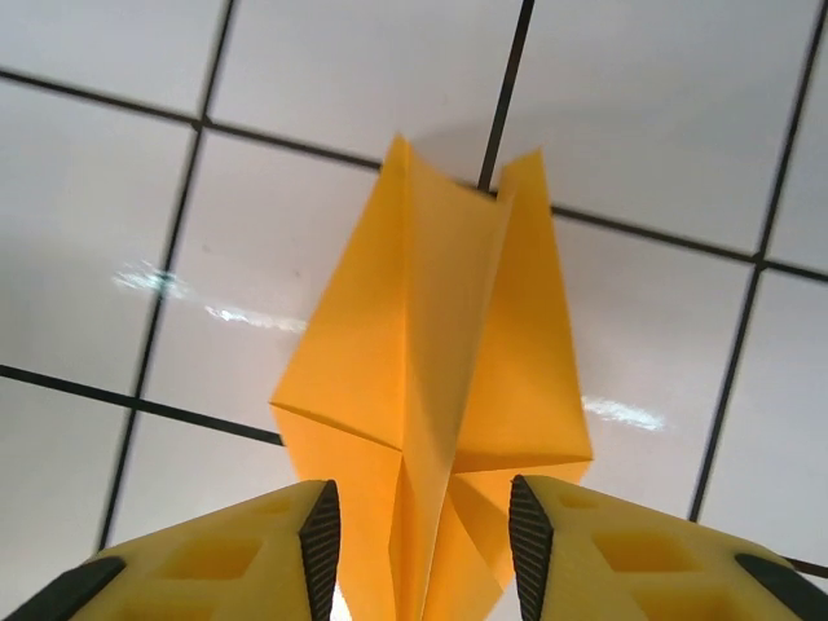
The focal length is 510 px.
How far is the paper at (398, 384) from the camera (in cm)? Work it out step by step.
Actual size ≈ 10.5 cm
Edge pixels: (272, 406), (573, 356)
Apparent size = √((573 − 272)² + (406 − 356)²) = 305 px
Distance from the camera = focal length × actual size / apparent size = 510 × 10.5 / 305 = 17.6 cm
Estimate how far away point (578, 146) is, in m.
0.176
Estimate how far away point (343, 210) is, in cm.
17.6
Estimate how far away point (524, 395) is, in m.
0.173
